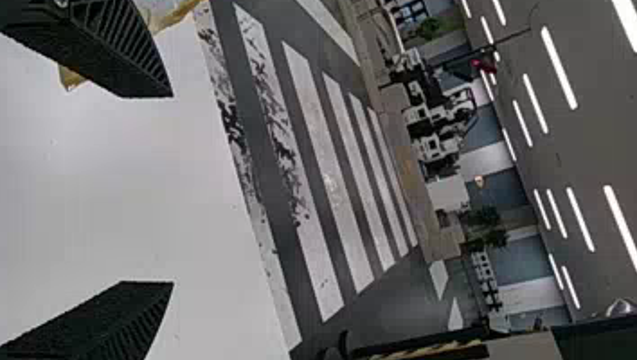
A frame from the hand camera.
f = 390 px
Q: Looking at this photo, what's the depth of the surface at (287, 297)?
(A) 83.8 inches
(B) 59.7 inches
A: (A) 83.8 inches
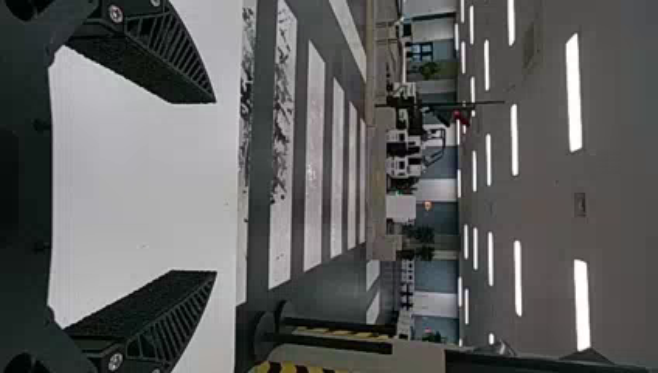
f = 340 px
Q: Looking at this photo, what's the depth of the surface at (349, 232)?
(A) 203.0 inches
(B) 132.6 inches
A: (A) 203.0 inches
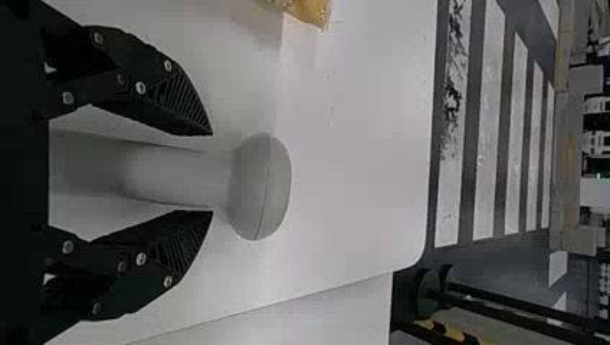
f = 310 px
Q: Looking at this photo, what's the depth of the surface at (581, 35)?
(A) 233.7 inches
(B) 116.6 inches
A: (A) 233.7 inches
